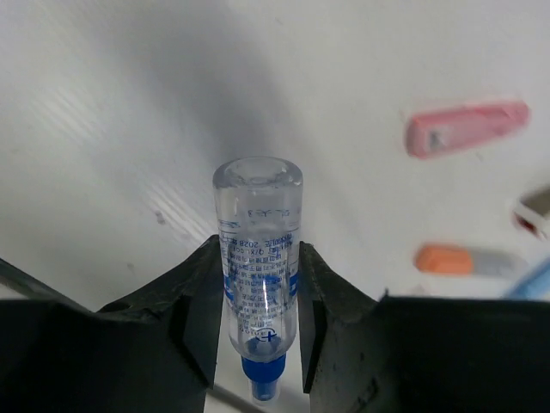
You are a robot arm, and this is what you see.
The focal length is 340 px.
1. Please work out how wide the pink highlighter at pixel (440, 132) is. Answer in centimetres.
3
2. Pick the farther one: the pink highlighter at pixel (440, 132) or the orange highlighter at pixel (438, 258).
orange highlighter
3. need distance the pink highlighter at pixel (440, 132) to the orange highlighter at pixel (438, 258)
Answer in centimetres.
11
